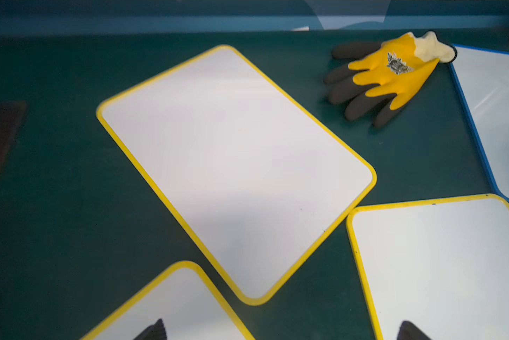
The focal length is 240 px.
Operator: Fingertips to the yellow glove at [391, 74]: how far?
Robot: 34.7 centimeters.
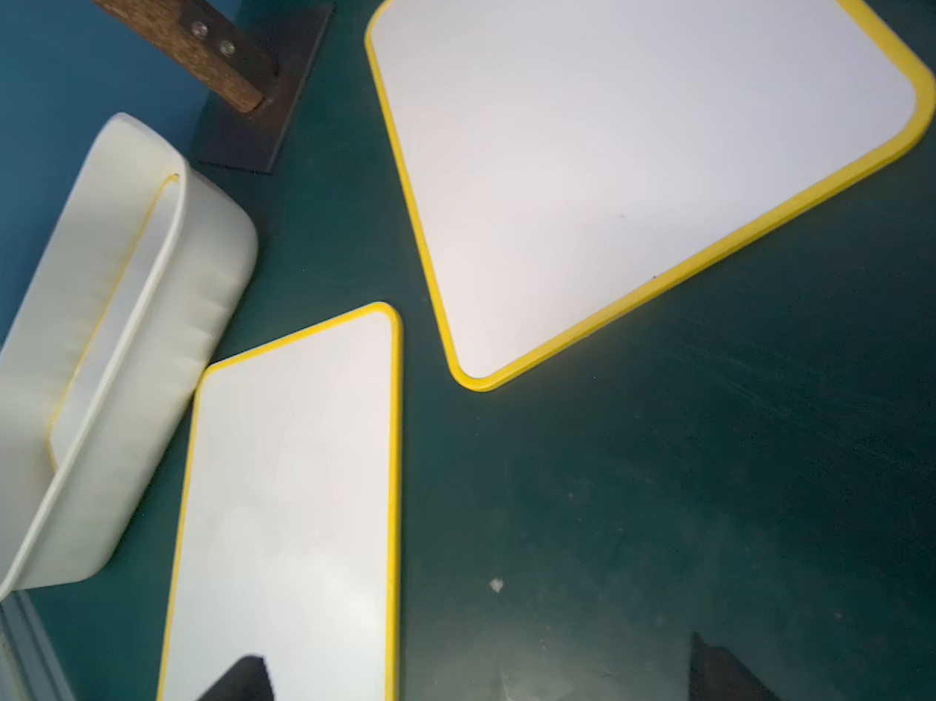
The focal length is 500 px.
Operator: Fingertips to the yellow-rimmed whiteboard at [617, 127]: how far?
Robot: 24.3 centimeters.
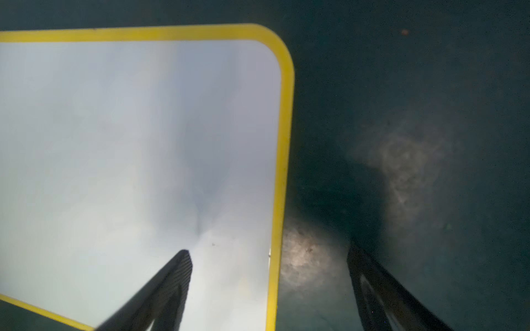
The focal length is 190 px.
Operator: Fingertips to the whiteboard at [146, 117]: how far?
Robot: 10.2 centimeters.
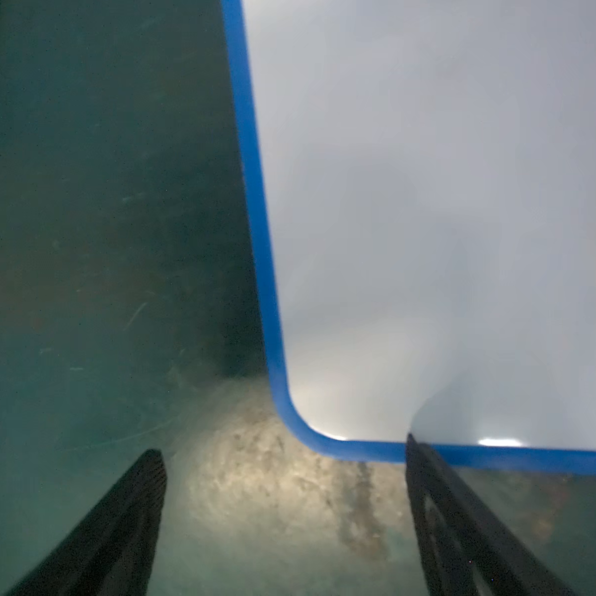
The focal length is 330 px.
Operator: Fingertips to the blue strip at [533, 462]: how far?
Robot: 7.2 centimeters.
